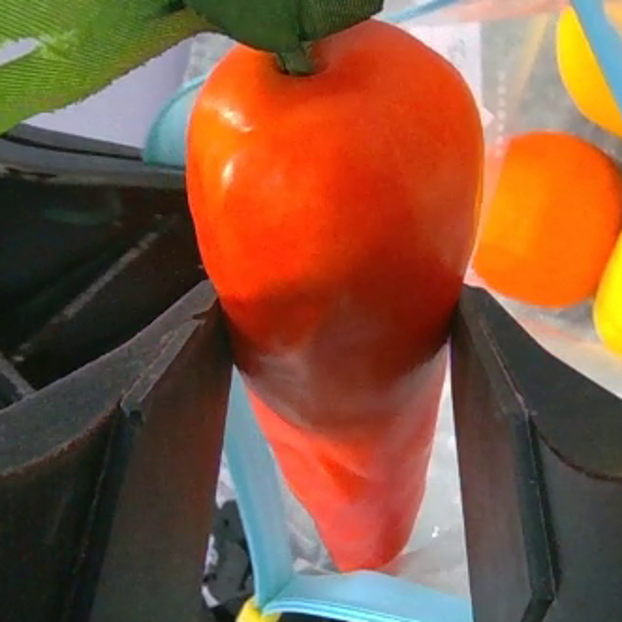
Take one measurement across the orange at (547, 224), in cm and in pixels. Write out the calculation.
Actual span: about 7.3 cm
Opposite edges: (517, 299), (582, 141)
Span in the image = sqrt((582 - 517)^2 + (299 - 141)^2) = 171 px
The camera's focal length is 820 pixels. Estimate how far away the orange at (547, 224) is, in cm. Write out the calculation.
Distance from the camera = focal length * actual span / span in the image = 820 * 7.3 / 171 = 35.0 cm
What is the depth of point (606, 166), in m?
0.336
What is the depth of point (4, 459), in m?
0.070
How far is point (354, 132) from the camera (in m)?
0.104
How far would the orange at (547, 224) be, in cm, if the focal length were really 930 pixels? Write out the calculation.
Distance from the camera = focal length * actual span / span in the image = 930 * 7.3 / 171 = 39.7 cm
